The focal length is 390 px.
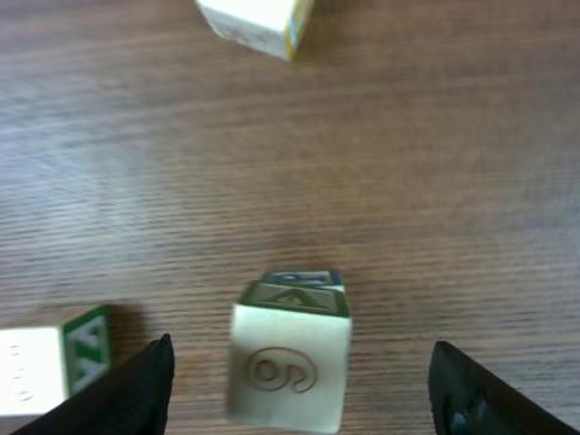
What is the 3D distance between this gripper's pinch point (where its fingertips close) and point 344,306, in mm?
20

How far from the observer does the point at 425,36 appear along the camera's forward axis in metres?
0.15

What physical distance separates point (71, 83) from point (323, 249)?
0.12 meters

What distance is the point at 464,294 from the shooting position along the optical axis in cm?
15.3

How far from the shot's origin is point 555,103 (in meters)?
0.15

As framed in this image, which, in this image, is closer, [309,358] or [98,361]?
[309,358]

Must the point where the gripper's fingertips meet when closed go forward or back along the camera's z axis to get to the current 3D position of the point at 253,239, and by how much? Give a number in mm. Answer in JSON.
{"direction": "forward", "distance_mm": 62}

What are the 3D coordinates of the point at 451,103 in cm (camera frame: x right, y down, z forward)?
(6.3, -4.4, 15.0)

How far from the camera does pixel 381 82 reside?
0.15 metres

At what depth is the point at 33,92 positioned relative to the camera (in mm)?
160

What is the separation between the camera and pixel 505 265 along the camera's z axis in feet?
0.50

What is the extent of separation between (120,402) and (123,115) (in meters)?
0.12

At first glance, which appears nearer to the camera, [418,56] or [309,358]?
[309,358]

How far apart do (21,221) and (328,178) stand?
12.6cm

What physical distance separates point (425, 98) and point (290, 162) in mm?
58

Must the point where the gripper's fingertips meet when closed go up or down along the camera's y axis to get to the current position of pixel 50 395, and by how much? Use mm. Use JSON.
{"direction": "down", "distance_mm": 25}

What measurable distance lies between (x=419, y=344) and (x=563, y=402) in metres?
0.06

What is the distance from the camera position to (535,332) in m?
0.15

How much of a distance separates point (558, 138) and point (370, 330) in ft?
0.34

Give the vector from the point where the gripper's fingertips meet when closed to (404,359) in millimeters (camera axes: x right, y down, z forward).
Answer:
(43, 22, 60)

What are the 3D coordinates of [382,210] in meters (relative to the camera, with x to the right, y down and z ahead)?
(0.036, -0.003, 0.153)

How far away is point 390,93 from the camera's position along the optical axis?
15.1cm

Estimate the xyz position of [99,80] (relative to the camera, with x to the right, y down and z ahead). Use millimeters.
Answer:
(-76, -55, 158)

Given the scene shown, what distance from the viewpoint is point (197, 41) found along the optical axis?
0.508ft
